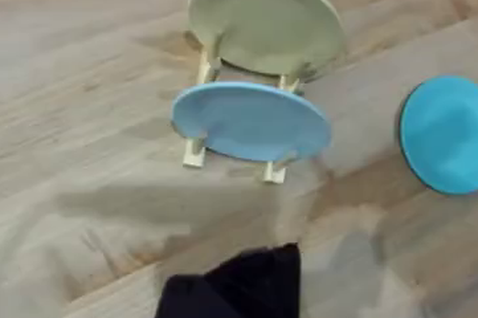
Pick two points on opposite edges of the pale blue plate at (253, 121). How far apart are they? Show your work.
Actual size ≈ 11.0 cm
Edges: (173, 111), (330, 132)
Apparent size = √((330 − 173)² + (132 − 111)²) = 158 px
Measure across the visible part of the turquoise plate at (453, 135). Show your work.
Actual size ≈ 11.4 cm
Edges: (452, 76), (452, 194)
Apparent size = 194 − 76 = 118 px
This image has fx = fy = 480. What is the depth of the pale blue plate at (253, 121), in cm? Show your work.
Depth = focal length × actual size ÷ apparent size = 480 × 11.0 ÷ 158 = 33.4 cm
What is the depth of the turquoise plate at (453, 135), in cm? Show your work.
Depth = focal length × actual size ÷ apparent size = 480 × 11.4 ÷ 118 = 46.4 cm
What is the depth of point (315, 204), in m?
0.426
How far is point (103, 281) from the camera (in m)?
0.374
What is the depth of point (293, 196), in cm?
42.1
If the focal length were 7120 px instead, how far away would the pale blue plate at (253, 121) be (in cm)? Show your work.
Depth = focal length × actual size ÷ apparent size = 7120 × 11.0 ÷ 158 = 495.7 cm
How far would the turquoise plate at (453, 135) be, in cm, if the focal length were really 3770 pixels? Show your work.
Depth = focal length × actual size ÷ apparent size = 3770 × 11.4 ÷ 118 = 364.2 cm
